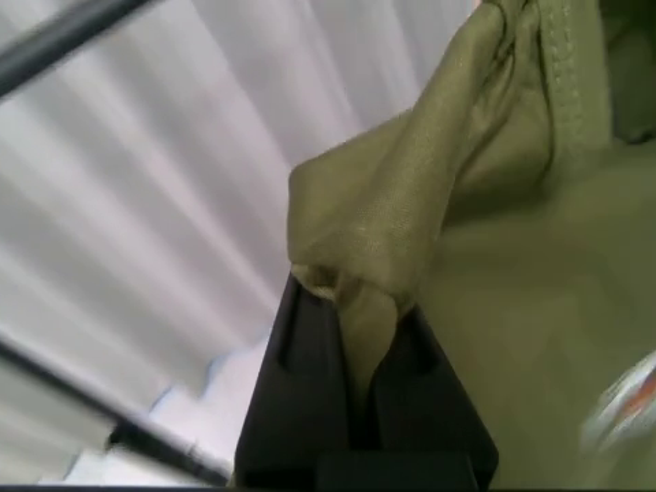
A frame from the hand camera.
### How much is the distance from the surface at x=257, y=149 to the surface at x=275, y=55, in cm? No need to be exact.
roughly 22 centimeters

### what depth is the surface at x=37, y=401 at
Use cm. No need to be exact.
120 centimeters or so.

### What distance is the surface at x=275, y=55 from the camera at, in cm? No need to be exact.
The surface at x=275, y=55 sits about 96 centimeters away.

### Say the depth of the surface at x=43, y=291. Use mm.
Roughly 1029 millimeters.

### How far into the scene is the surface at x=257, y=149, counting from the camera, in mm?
Somewhere near 1079 millimeters.

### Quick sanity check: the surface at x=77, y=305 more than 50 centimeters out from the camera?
Yes

